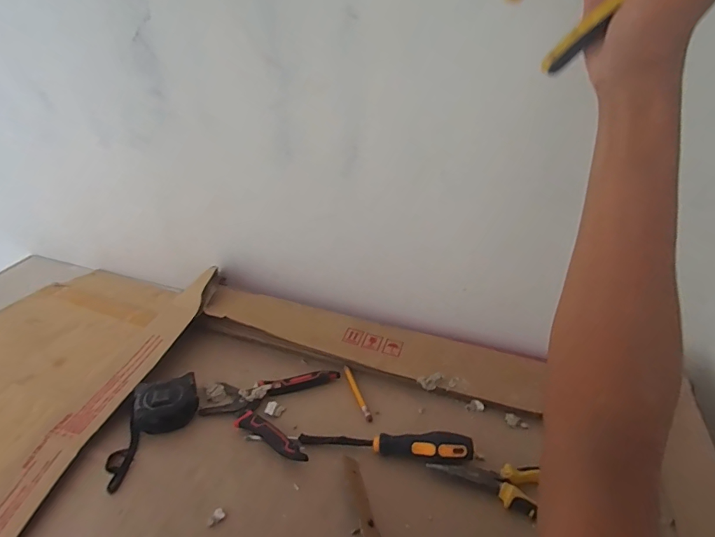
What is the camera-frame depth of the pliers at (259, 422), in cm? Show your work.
Edges: (198, 414), (339, 373)
Actual span parallel to the image plane ≈ 18.2 cm
Span in pixels = √((339 − 198)² + (414 − 373)²) = 147 px
Focal length ≈ 420 px
Depth = focal length × actual span / span in pixels = 420 × 18.2 / 147 = 52.0 cm
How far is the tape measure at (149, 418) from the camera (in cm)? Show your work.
Edges: (105, 466), (195, 381)
Actual span parallel to the image plane ≈ 14.6 cm
Span in pixels = √((195 − 105)² + (466 − 381)²) = 124 px
Depth = focal length × actual span / span in pixels = 420 × 14.6 / 124 = 49.5 cm
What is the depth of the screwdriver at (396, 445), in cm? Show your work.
Edges: (300, 434), (474, 452)
Actual span parallel to the image plane ≈ 19.6 cm
Span in pixels = √((474 − 300)² + (452 − 434)²) = 175 px
Depth = focal length × actual span / span in pixels = 420 × 19.6 / 175 = 47.0 cm
